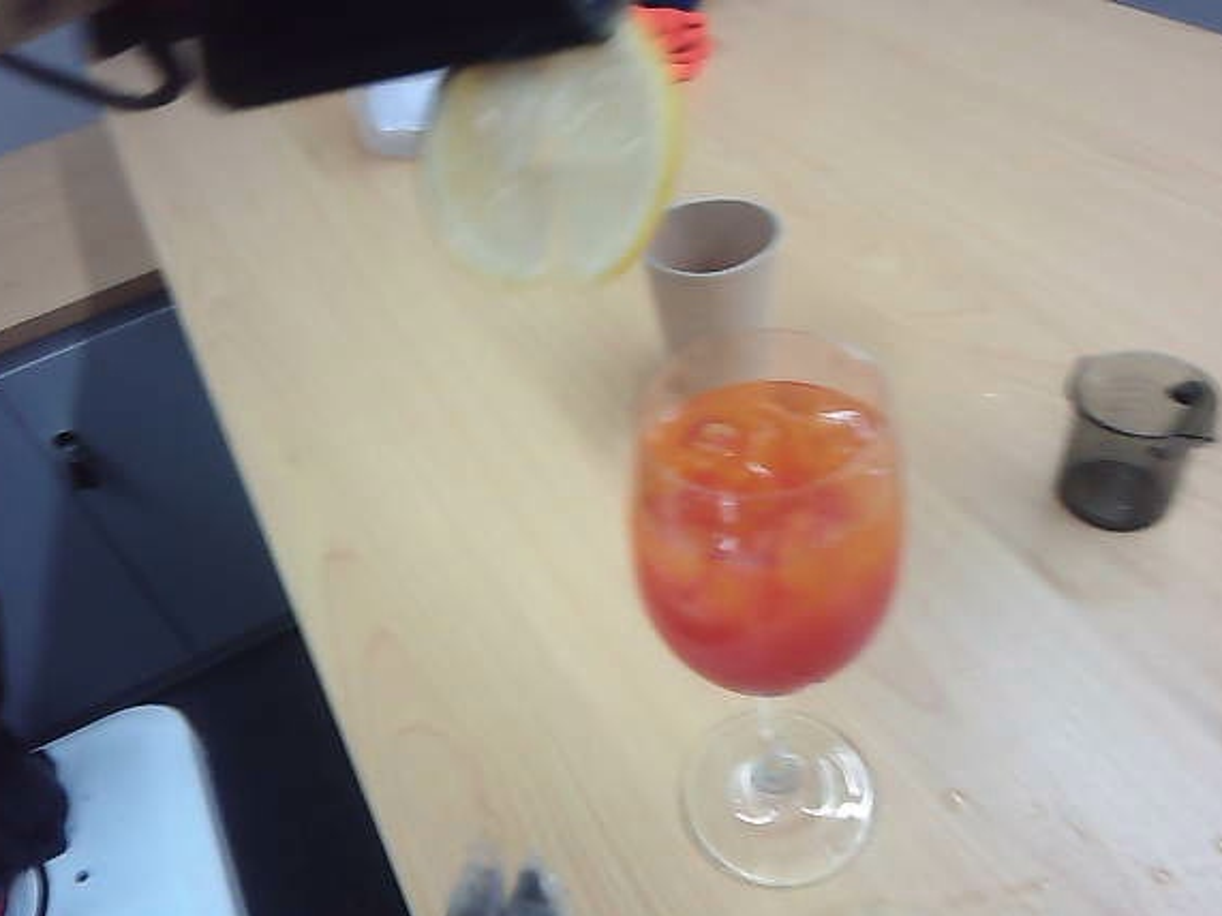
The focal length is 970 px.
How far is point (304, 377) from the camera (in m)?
0.63
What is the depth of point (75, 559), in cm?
116.5
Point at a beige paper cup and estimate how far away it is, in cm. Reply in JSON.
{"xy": [711, 251], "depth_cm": 53.9}
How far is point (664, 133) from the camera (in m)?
0.20
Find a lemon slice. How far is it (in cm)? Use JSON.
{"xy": [551, 150], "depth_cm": 20.2}
